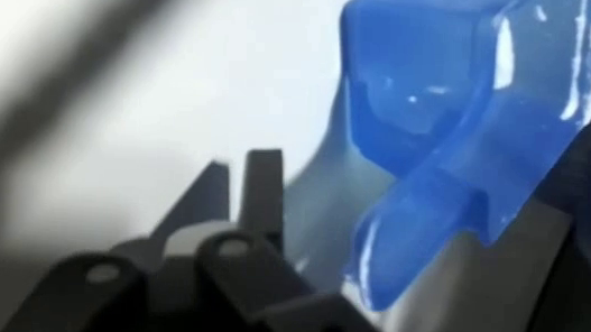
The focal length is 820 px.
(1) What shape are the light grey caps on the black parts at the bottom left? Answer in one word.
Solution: Round
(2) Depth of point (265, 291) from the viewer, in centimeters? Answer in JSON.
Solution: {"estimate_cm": 11.3}
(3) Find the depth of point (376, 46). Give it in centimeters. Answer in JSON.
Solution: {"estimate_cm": 19.2}
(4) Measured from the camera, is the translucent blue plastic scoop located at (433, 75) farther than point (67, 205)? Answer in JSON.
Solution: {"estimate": true}
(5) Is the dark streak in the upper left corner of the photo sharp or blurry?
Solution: The dark streak in the upper left is blurry.
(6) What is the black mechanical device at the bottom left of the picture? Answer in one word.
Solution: Gripper
